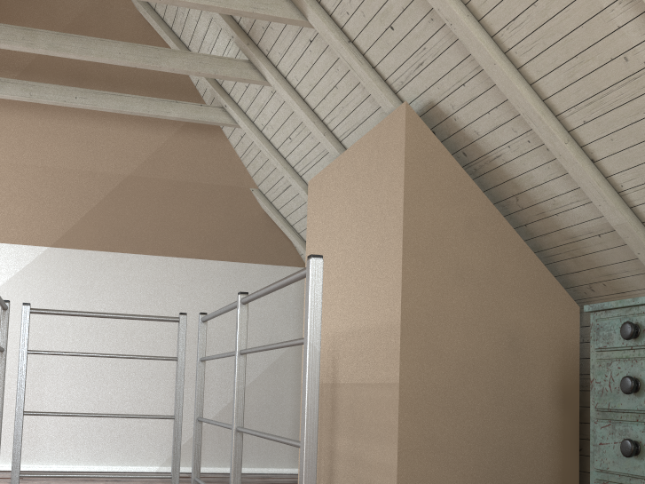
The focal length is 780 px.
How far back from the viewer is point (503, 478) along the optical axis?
273 centimetres

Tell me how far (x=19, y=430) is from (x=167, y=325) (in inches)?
65.4

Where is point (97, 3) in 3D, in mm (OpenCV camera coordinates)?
(-1136, -1189, 4004)

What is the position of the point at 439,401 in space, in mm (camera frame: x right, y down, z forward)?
(407, 555, 2701)

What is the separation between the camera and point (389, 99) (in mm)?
2982

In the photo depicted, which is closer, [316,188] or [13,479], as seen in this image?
[13,479]

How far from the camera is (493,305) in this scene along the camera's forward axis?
283cm

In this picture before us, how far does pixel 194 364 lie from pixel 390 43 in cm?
253

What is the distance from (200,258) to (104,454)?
130 centimetres

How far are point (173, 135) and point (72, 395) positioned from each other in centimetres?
160

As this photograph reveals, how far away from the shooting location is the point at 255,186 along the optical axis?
15.3 feet

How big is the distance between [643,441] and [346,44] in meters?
1.75

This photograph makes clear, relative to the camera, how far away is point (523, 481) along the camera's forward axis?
2.75 metres

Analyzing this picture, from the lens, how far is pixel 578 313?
2937mm

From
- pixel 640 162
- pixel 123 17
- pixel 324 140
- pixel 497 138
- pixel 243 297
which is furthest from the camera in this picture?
pixel 123 17

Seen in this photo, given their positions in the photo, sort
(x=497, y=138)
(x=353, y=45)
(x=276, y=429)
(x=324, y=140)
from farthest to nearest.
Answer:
1. (x=276, y=429)
2. (x=324, y=140)
3. (x=353, y=45)
4. (x=497, y=138)

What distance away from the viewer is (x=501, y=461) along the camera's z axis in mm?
2737

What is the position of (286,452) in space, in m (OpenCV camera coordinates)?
(-0.22, 1.30, 4.73)

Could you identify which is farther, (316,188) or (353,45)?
(316,188)

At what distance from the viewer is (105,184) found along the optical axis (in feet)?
14.5

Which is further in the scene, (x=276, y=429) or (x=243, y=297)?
(x=276, y=429)

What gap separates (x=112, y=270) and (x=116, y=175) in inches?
22.8

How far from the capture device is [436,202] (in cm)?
283
